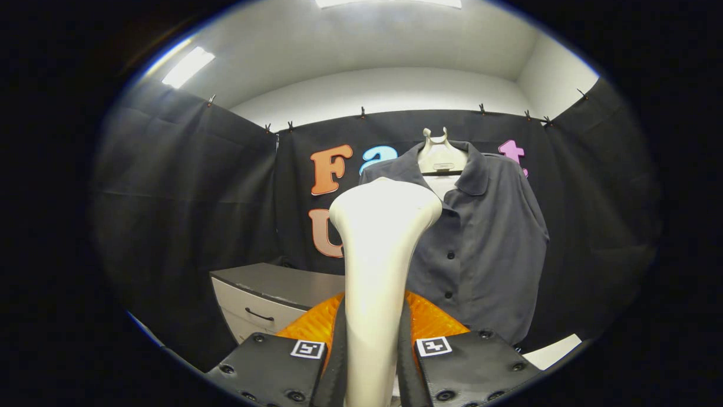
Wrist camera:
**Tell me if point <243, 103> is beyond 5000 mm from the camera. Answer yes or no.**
No

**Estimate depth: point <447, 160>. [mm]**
414 mm

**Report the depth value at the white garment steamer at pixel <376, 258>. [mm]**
119 mm

